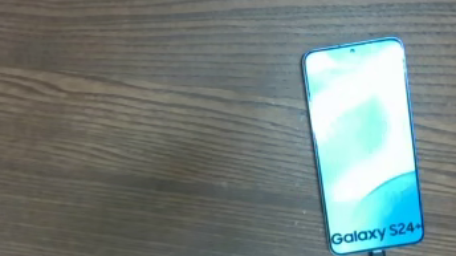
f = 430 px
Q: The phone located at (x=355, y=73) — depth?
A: about 12.6 in
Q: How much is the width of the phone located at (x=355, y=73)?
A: about 3.0 in
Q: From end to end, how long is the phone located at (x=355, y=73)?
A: about 6.2 in
